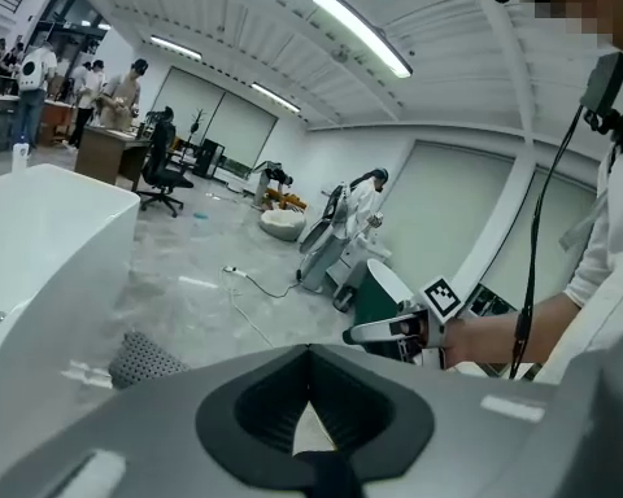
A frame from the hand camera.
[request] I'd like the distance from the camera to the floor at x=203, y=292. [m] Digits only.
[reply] 1.34
